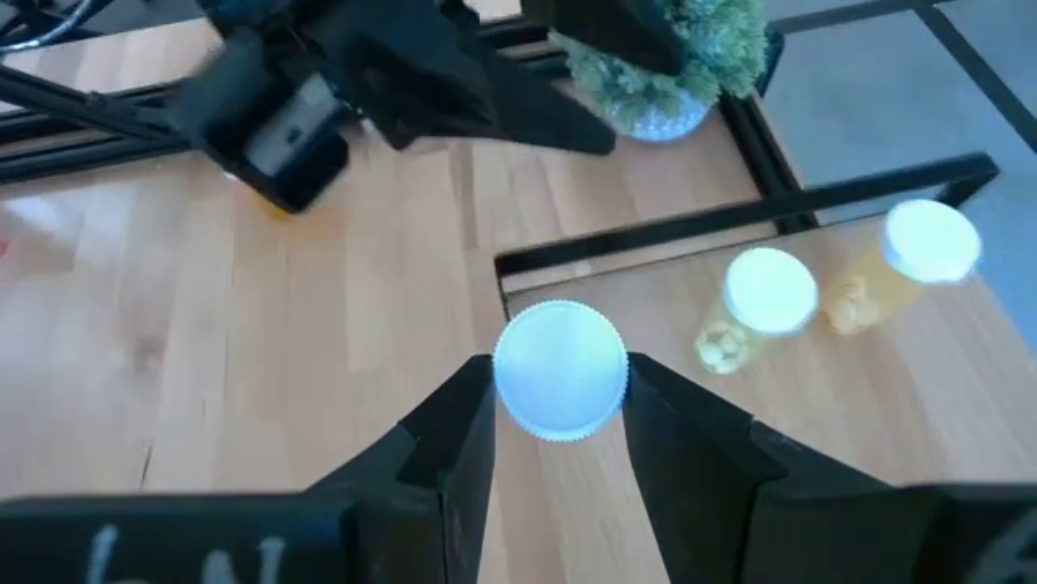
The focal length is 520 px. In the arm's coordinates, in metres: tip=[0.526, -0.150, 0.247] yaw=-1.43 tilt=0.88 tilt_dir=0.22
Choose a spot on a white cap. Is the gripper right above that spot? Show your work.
White cap: at (558, 372)
Where the gripper would land: (565, 375)
Offset right in the image ≈ -0.002 m
Offset up in the image ≈ -0.002 m
Image right, in the arm's axes = (cos(yaw), sin(yaw)) = (cos(-1.43), sin(-1.43)) = (0.140, -0.990)
Image up, in the arm's axes = (-sin(yaw), cos(yaw)) = (0.990, 0.140)
Move = offset right × image right + offset up × image up = -0.002 × (0.140, -0.990) + (-0.002) × (0.990, 0.140) = (-0.002, 0.002) m
Goal = tip + move = (0.526, -0.150) + (-0.002, 0.002) = (0.524, -0.148) m
Distance to move = √((-0.002)² + 0.002²) = 0.003 m
Lined up (within 0.02 m)? 0.003 < 0.02, so yes
